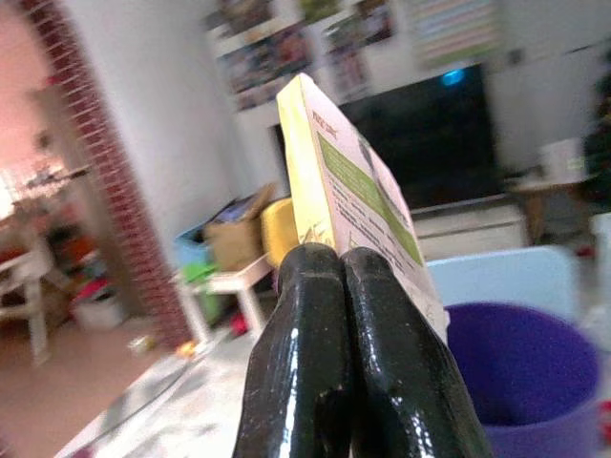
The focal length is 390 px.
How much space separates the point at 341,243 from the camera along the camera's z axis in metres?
0.105

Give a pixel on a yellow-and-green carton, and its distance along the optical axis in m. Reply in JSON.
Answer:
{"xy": [353, 181], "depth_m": 0.139}

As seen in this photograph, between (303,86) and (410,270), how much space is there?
0.272 feet

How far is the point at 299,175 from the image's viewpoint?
0.407ft

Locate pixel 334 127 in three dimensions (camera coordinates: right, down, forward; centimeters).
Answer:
(1.1, -3.9, 14.9)

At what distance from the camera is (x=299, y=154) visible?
129 millimetres

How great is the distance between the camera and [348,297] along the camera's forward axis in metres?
0.076

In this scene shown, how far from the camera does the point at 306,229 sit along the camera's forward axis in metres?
0.113

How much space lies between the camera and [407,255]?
0.159 m

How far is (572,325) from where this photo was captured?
53.1cm

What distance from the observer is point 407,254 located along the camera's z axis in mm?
159

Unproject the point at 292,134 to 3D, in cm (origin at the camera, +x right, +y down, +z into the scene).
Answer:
(-0.5, -3.3, 13.6)
